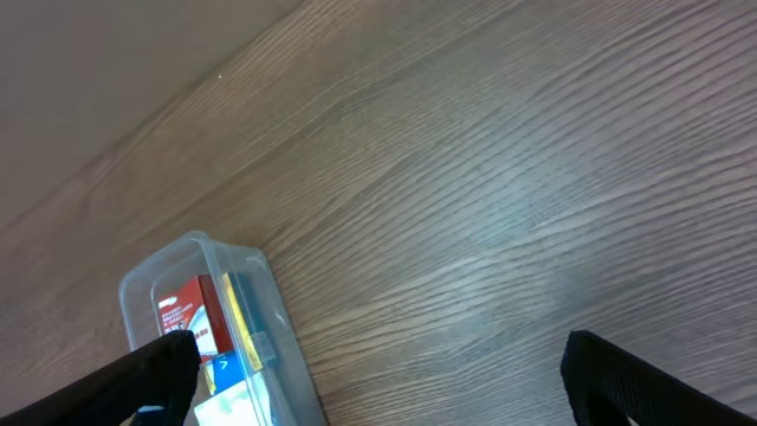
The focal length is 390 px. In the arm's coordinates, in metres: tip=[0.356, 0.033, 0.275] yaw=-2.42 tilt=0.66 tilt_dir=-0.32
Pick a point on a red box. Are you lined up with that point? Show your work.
Red box: pixel (191, 311)
Going straight down, the gripper lands at: (488, 285)
Error right in the image ≈ -0.301 m
Error up in the image ≈ -0.033 m
Image right, in the arm's axes = (cos(yaw), sin(yaw)) = (cos(-2.42), sin(-2.42)) = (-0.751, -0.661)
Image up, in the arm's axes = (-sin(yaw), cos(yaw)) = (0.661, -0.751)
Move = error right · image right + error up · image up = -0.301 · (-0.751, -0.661) + (-0.033) · (0.661, -0.751) = (0.204, 0.224) m
New position = tip + move = (0.356, 0.033) + (0.204, 0.224) = (0.560, 0.257) m
Length of the move = √(0.204² + 0.224²) = 0.303 m
Lined up (within 0.02 m)? 0.303 ≥ 0.02, so no
